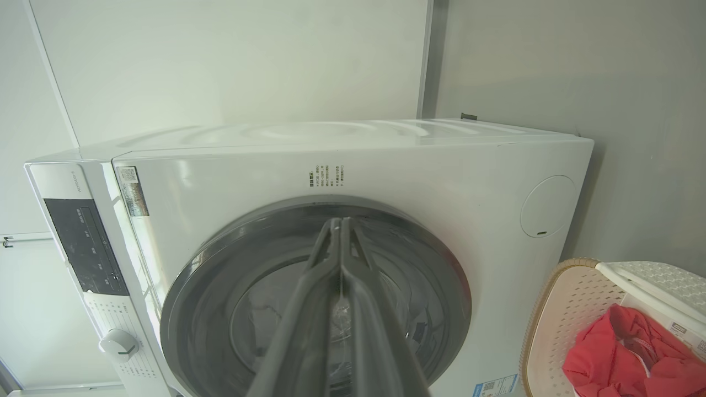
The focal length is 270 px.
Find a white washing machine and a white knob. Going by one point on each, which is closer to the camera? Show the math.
White washing machine: at (190, 208), depth ≈ 37.1 cm
White knob: at (118, 345), depth ≈ 45.1 cm
Compare the depths: 37.1 < 45.1
Answer: white washing machine
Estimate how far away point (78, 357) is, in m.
1.101
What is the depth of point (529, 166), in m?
0.423
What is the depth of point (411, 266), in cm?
42.9
